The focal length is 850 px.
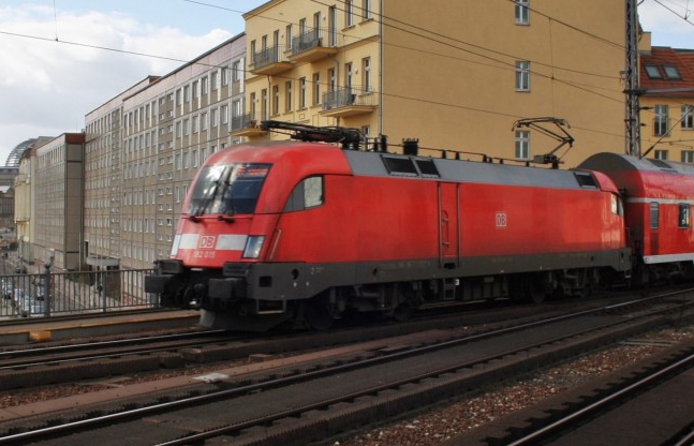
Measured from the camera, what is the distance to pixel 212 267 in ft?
47.6

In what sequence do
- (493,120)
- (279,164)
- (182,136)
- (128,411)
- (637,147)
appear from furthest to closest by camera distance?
(182,136)
(493,120)
(637,147)
(279,164)
(128,411)

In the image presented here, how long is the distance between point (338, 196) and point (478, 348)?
3.65 metres

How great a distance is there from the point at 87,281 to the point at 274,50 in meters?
25.6

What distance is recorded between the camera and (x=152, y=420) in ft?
27.6

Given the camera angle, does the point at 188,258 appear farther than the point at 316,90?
No

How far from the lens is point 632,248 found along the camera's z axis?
25.8 m

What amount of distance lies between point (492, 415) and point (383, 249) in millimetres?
6864

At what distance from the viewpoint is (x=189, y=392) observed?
380 inches

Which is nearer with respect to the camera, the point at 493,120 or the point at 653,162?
the point at 653,162

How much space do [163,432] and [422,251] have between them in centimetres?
984

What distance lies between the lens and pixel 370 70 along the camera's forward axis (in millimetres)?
33290

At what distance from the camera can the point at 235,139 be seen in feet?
155

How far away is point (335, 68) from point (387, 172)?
2071cm

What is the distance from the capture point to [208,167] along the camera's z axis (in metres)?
15.6

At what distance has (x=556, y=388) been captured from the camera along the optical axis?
11.1 m

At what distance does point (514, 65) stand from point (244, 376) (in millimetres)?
28892

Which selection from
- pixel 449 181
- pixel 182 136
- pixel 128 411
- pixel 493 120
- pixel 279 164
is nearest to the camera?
pixel 128 411

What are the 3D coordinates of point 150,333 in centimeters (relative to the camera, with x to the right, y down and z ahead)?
(-358, 202, 1521)

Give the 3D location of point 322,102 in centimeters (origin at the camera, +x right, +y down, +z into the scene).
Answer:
(-109, -517, 3627)

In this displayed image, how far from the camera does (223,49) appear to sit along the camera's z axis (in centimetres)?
5028

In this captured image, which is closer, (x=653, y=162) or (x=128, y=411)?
(x=128, y=411)

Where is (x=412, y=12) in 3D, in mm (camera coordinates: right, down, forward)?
(2509, -8207, 33216)
